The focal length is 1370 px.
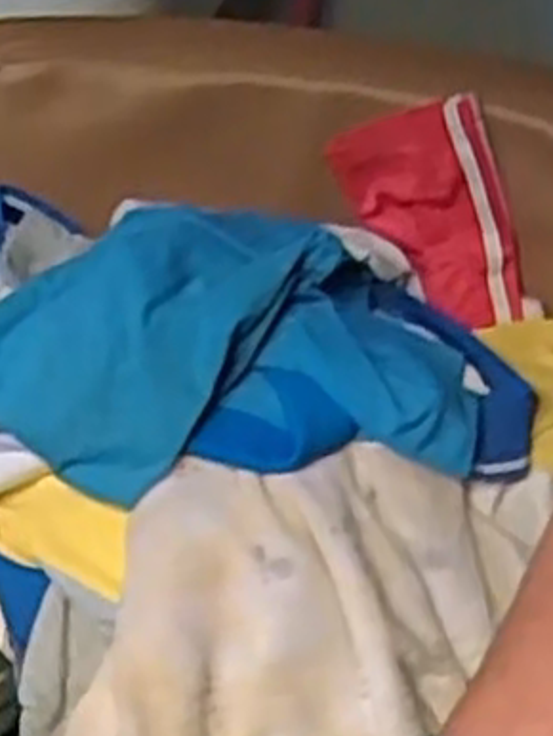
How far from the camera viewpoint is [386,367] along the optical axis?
2.839ft

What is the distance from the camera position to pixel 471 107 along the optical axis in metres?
0.992

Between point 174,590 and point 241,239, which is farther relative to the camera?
point 241,239

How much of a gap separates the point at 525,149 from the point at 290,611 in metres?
0.403

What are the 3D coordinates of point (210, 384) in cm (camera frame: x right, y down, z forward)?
(-4.1, 1.0, 85.2)

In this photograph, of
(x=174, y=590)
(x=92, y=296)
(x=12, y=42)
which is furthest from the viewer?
(x=12, y=42)

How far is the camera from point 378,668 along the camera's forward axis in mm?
792

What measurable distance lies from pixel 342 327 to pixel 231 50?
0.240m

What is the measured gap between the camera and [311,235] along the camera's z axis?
899 mm

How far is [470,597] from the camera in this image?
82.1 centimetres

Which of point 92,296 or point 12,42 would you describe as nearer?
point 92,296

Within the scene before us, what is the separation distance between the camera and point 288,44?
1.023 meters

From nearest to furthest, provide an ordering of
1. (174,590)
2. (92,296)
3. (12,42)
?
(174,590) → (92,296) → (12,42)

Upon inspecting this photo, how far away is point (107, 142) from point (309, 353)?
0.891 ft

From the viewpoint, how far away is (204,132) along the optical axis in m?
1.036

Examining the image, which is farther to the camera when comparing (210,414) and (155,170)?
(155,170)

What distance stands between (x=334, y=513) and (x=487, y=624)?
112 millimetres

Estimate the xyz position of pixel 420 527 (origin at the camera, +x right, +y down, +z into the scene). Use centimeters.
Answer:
(8.7, 9.7, 83.7)

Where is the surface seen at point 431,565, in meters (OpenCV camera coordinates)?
(0.093, 0.118, 0.825)

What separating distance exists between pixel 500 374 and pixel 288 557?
0.220m

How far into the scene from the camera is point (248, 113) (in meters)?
1.030

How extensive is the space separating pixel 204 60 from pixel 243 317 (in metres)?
0.240

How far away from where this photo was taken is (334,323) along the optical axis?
0.897 m
